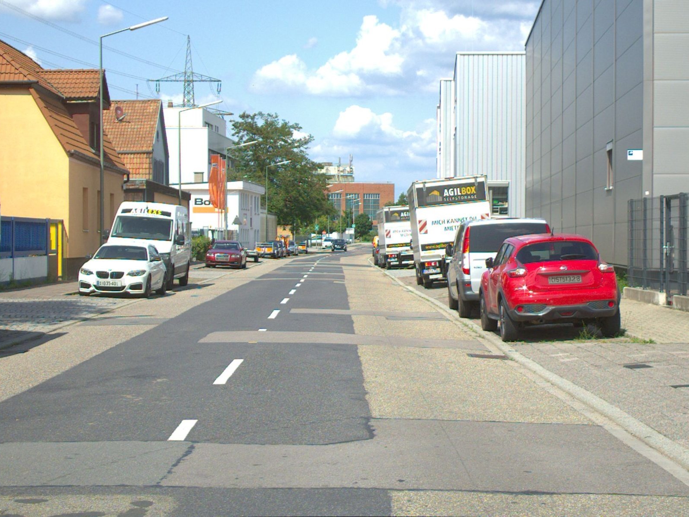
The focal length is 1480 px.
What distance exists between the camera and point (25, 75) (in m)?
46.9

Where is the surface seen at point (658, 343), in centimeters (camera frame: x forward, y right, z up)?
(1979, 422, -113)

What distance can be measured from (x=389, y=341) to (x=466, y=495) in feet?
40.7

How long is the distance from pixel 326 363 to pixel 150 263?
20.1 meters

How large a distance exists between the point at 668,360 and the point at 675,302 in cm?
1174

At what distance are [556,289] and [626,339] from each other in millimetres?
1269

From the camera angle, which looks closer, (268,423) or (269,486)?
(269,486)

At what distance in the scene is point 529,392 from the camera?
1484 cm

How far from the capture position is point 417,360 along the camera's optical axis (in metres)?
18.4

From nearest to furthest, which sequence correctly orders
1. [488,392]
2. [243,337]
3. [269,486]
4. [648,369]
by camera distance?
1. [269,486]
2. [488,392]
3. [648,369]
4. [243,337]

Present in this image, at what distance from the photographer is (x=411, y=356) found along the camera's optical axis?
61.6ft

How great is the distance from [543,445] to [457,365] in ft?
22.8

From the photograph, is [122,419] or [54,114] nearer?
[122,419]

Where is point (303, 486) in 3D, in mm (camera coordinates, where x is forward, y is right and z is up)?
(8830, -246, -1353)

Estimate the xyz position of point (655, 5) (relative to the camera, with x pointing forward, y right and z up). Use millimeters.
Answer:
(31939, 6731, 5443)

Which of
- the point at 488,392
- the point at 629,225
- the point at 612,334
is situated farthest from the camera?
the point at 629,225

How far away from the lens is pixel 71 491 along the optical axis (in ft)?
28.0

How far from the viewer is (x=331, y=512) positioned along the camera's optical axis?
8023 mm

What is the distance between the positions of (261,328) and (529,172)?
54841 millimetres

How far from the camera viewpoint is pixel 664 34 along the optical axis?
104 feet

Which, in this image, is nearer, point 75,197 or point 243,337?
point 243,337

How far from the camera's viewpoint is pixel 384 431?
11.4 m

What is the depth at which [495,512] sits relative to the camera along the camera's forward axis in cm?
812
